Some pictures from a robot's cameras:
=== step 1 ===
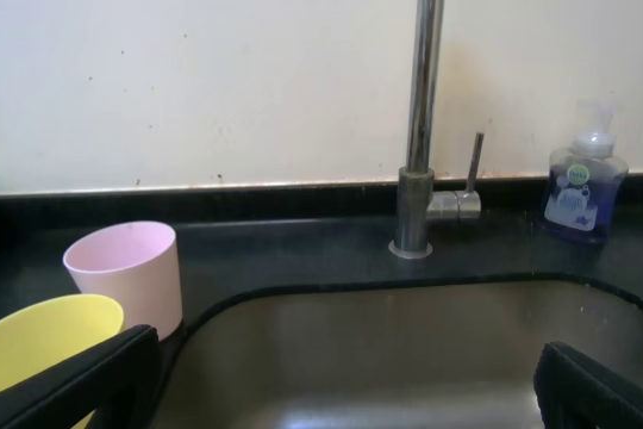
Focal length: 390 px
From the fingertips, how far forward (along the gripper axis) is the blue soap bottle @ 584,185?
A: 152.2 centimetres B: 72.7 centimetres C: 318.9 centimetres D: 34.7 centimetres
D
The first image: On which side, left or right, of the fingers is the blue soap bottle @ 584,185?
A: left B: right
B
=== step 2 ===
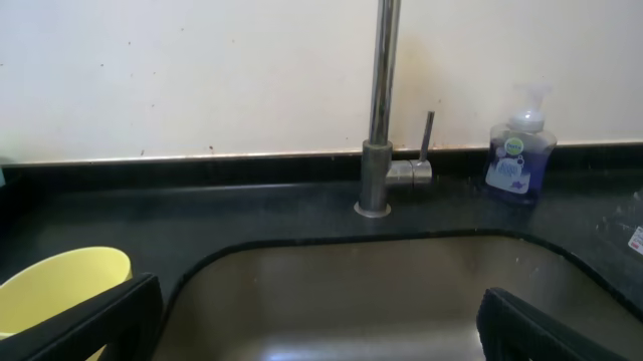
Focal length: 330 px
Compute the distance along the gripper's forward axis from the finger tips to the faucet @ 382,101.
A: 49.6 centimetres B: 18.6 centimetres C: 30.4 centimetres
C
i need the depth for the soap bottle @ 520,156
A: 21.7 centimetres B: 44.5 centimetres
B
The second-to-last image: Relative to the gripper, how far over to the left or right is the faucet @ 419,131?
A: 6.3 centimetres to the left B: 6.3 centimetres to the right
B
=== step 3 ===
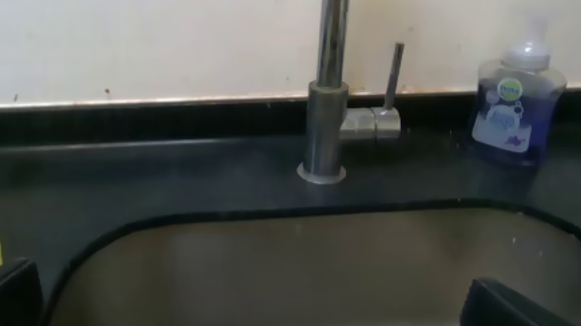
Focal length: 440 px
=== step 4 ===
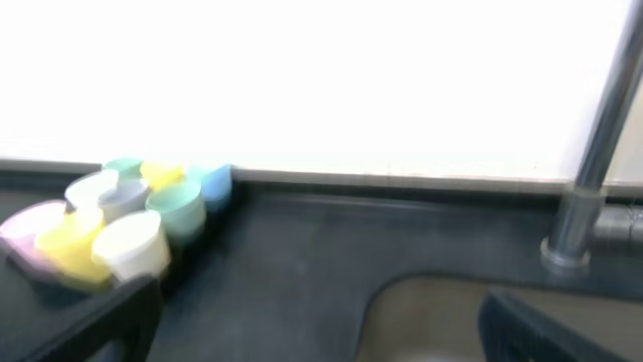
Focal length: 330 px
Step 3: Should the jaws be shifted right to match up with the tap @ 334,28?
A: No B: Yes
B
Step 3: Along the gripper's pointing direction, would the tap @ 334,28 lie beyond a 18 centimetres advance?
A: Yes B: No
A
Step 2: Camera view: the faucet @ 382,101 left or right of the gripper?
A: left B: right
B
